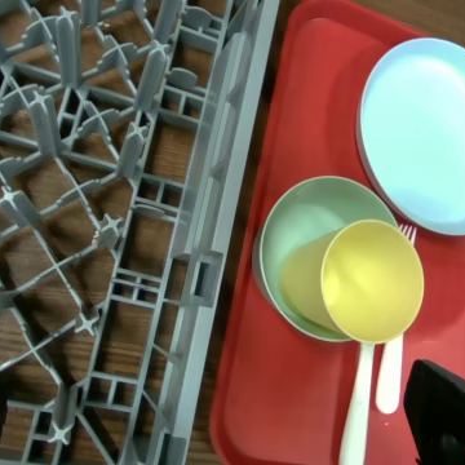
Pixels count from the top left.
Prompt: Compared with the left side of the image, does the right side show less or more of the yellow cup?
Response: More.

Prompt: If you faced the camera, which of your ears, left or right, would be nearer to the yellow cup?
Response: Left.

